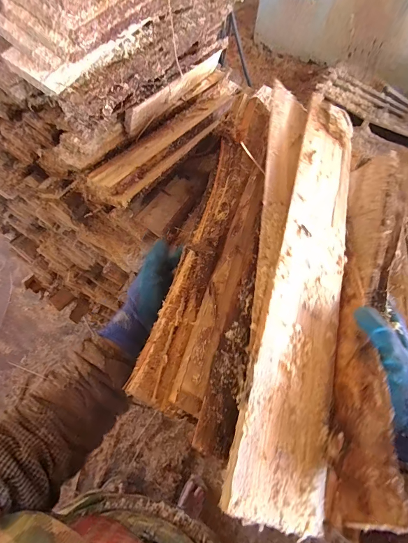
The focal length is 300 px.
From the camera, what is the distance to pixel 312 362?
301 millimetres

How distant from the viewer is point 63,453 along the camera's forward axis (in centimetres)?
31.7

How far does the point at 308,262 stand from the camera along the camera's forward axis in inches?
13.73

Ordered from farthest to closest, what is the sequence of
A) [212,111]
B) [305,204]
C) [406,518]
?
[212,111]
[305,204]
[406,518]

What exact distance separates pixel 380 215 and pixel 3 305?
1.66 meters

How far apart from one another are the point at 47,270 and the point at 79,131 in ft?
2.27

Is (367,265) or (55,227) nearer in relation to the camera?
(367,265)

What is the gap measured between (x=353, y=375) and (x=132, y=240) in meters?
0.45

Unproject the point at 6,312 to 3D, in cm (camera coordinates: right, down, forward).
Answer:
(-95.8, 19.9, 148.0)

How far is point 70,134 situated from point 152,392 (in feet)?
1.30

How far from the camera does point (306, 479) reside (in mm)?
256

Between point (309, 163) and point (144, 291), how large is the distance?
11.13 inches

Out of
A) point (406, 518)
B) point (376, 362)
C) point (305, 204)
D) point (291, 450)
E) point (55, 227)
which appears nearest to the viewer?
point (406, 518)

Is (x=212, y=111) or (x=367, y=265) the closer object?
(x=367, y=265)

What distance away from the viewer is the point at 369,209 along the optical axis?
46.2 centimetres

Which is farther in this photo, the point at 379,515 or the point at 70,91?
the point at 70,91

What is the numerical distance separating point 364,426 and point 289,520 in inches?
3.71

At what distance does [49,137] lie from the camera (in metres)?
0.52

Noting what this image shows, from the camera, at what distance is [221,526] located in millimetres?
1126

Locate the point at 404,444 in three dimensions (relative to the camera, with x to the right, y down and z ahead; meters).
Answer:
(0.187, 0.161, 0.284)

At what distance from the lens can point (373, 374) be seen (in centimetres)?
28.0

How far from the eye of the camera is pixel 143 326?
391mm

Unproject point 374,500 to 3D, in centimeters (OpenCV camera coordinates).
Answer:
(12.3, 16.5, 22.0)
